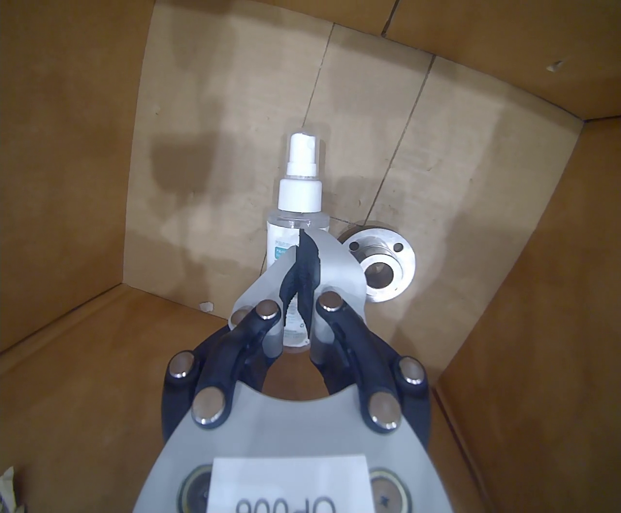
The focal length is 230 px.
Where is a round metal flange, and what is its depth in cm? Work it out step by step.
Pixel: (386, 259)
Edges: (370, 227), (398, 295)
Size in the image = sqrt((398 - 370)**2 + (295 - 227)**2) = 74 px
Physical size ~ 5.1 cm
Distance = focal length * physical size / size in the image = 230 * 5.1 / 74 = 15.9 cm
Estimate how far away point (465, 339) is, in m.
0.17
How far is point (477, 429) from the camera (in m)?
0.14
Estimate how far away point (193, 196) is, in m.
0.17
